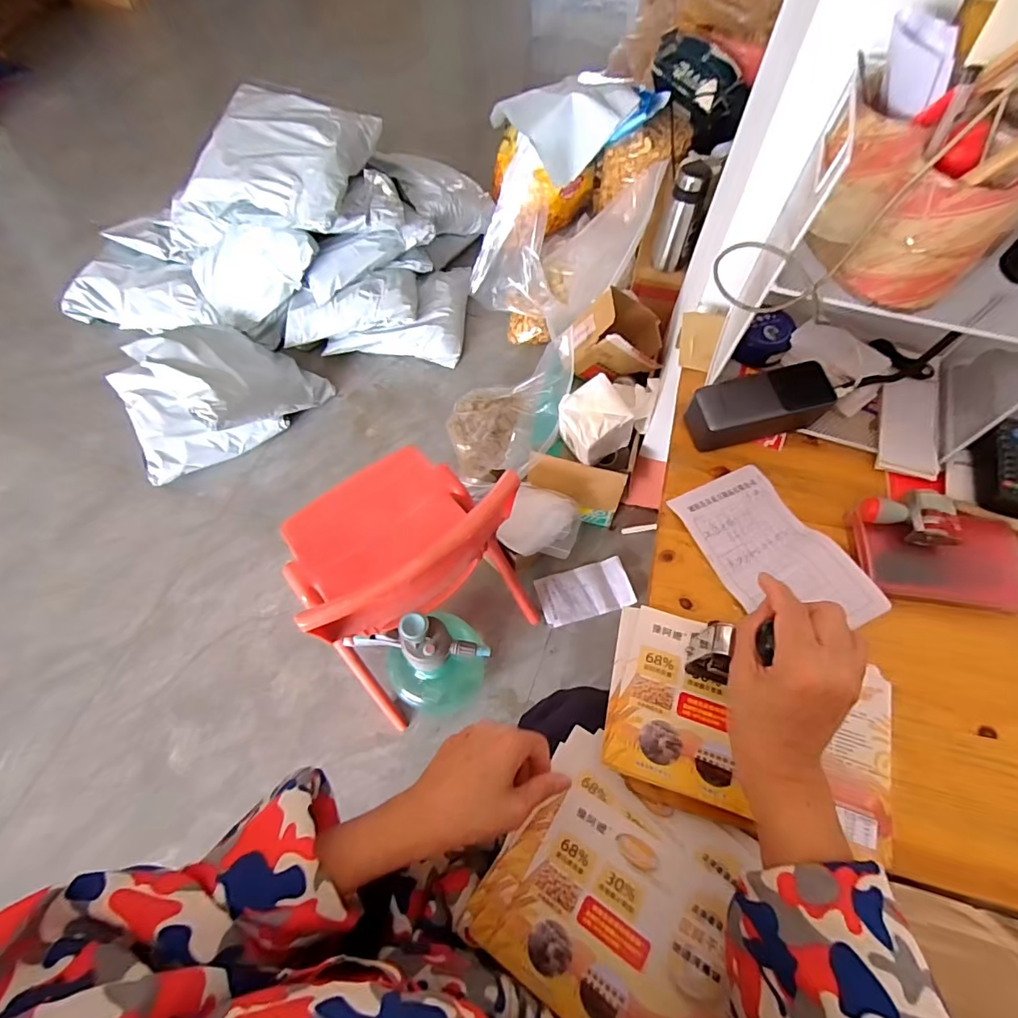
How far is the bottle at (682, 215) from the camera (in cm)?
95.1
